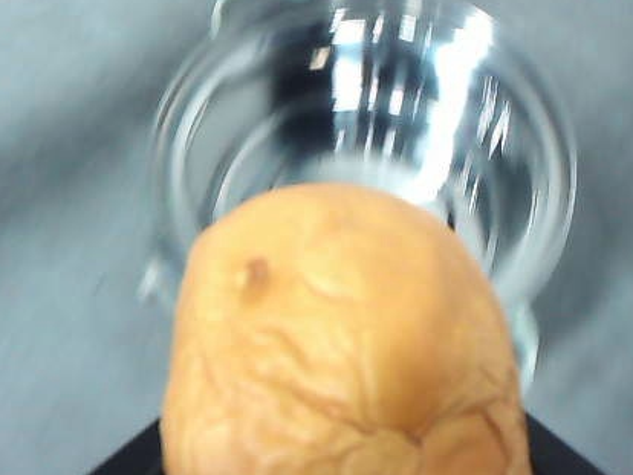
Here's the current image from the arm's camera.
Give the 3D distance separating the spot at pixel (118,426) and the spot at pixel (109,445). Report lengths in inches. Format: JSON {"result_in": 0.5}
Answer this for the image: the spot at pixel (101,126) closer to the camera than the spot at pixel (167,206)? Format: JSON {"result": false}
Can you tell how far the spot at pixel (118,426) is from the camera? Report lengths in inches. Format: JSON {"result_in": 18.3}
